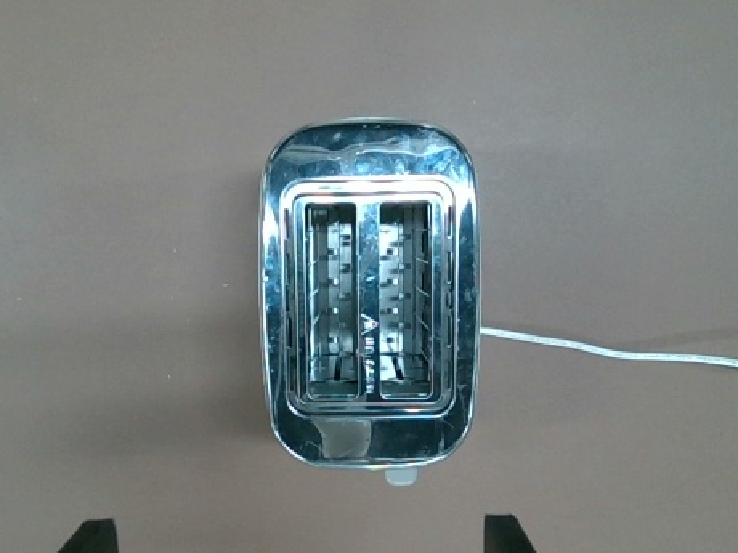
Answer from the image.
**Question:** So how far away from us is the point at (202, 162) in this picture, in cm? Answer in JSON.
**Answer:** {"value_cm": 60.0}

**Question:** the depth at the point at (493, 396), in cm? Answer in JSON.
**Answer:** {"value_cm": 62.4}

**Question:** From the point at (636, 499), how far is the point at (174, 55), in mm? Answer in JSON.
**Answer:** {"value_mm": 638}

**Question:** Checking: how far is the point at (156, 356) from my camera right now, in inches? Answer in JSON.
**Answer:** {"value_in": 24.1}

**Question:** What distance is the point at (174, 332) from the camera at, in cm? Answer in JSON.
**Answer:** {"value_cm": 61.2}

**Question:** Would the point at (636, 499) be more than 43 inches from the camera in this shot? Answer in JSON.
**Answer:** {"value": false}

